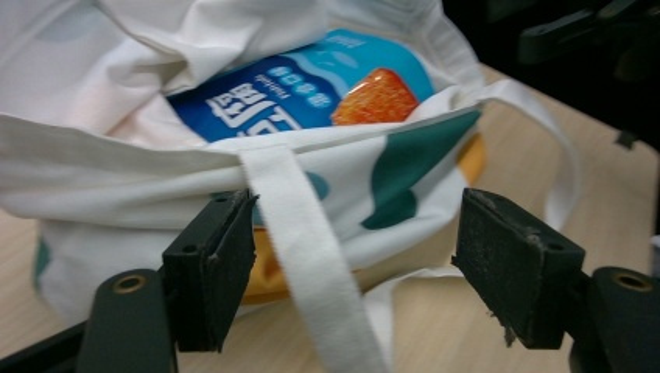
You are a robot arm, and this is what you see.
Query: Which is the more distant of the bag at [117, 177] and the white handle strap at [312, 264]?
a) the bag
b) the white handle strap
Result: a
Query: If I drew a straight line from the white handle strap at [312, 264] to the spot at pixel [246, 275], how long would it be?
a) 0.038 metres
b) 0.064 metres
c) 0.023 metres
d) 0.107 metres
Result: a
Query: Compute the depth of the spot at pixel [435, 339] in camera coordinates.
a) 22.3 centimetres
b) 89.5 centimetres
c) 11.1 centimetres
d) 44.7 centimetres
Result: a
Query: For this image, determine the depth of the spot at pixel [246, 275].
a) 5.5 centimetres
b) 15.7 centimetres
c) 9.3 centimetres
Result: c
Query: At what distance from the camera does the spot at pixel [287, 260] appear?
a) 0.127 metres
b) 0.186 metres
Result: a
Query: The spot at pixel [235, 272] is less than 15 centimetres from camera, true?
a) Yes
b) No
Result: a
